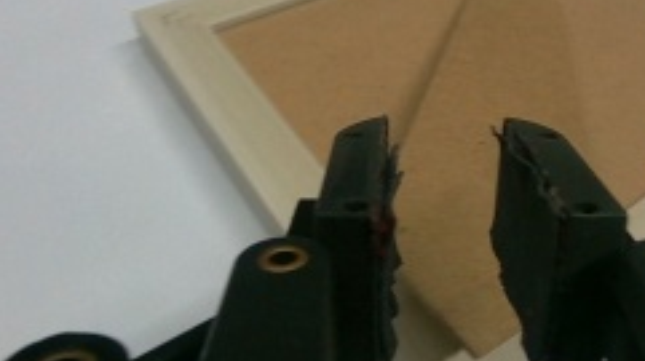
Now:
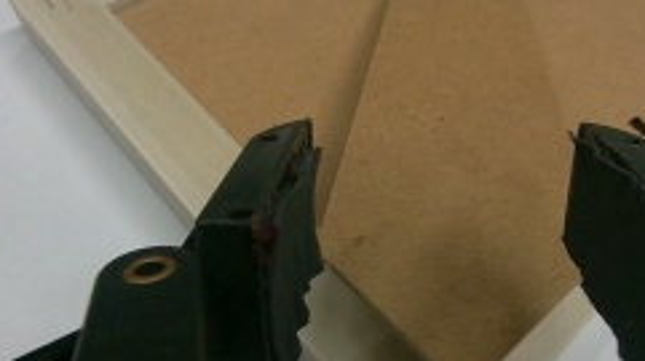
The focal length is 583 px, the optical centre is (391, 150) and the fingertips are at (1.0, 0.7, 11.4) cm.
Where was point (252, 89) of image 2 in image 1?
[325, 106]
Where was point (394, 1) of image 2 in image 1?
[453, 42]
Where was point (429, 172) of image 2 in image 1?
[467, 184]
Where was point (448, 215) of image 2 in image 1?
[479, 219]
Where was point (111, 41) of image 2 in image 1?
[212, 57]
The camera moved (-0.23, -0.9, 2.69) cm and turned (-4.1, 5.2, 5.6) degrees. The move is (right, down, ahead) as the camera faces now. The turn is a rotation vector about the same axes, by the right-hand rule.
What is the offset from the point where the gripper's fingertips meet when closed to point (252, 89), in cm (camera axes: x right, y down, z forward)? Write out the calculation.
Match in image 1: (325, 106)
Lens distortion: small
Corrected for the turn = (325, 106) rotated by (4.1, -5.2, -5.6) degrees = (264, 72)
Shift in y = 72 - 89 = -17 px
Pixels from centre = 72 - 150 = -78 px
Depth = (focal length * move down - pixels from centre * move ahead) / shift = (583 * (-0.9) - (-78) * 2.69) / (-17) = (-524.7 - (-209.82)) / (-17) = -314.88 / (-17) = 18.5 cm
Right of the camera = (x - centre x) * depth / focal length = (252 - 391) * 18.5 / 583 = -4.4 cm
Down from the camera = (y - centre y) * depth / focal length = (89 - 150) * 18.5 / 583 = -1.9 cm
Offset = (right, down, depth) - fingertips = (-4.4, -1.9, 18.5) - (1.0, 0.7, 11.4) = (-5.4, -2.6, 7.1) cm
Between the fingers? no
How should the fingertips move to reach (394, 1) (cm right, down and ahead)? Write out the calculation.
Match in image 1: (453, 42)
Lens distortion: small
Corrected for the turn = (453, 42) rotated by (4.1, -5.2, -5.6) degrees = (387, -4)
Shift in x = 387 - 394 = -7 px, too small to triangulate
Depth ≈ 19.4 cm
Right of the camera = (x - centre x) * depth / focal length = (394 - 391) * 19.4 / 583 = 0.1 cm
Down from the camera = (y - centre y) * depth / focal length = (1 - 150) * 19.4 / 583 = -5.0 cm
Offset = (right, down, depth) - fingertips = (0.1, -5.0, 19.4) - (1.0, 0.7, 11.4) = (-0.9, -5.7, 8.0) cm
Between the fingers? no
